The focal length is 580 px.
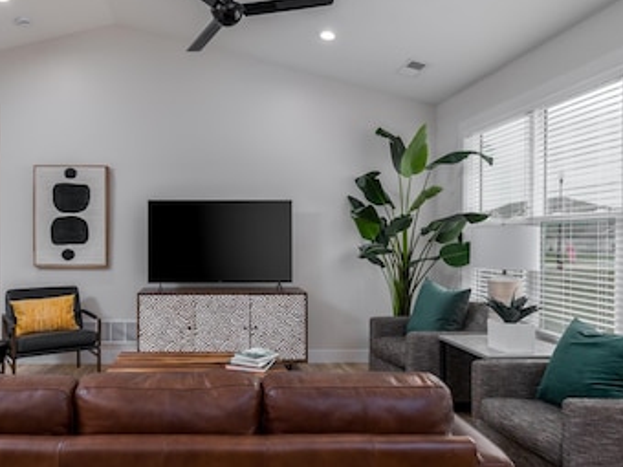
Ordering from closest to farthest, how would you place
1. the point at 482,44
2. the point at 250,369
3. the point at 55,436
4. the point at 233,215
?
the point at 55,436
the point at 250,369
the point at 482,44
the point at 233,215

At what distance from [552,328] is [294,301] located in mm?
2124

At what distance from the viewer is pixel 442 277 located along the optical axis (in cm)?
583

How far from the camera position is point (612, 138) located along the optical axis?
3617 mm

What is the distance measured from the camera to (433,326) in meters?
4.44

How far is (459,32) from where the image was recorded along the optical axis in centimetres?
444

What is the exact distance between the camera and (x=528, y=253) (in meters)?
3.60

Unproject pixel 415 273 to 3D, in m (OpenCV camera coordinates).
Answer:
(0.94, 0.39, 5.56)

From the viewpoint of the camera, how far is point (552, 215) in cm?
416

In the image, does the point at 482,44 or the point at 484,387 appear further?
the point at 482,44

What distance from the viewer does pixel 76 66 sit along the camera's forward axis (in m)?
5.53

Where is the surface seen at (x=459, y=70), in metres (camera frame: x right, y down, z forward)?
(1.18, -1.32, 5.14)

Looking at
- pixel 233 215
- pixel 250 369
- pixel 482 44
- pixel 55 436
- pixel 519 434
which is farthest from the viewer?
pixel 233 215

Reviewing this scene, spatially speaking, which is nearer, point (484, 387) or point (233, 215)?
point (484, 387)

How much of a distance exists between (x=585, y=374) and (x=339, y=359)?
3.23m

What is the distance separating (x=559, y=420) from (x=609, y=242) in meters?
1.32

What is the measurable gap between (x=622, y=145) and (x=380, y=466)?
2766 millimetres

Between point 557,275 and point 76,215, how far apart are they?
4.13 metres

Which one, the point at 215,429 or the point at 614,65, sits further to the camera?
the point at 614,65

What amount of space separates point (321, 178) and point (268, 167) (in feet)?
1.77

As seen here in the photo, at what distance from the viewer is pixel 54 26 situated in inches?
207

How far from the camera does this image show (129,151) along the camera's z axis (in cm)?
556

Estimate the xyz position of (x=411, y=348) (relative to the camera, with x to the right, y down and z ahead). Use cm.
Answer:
(70, 83, 418)
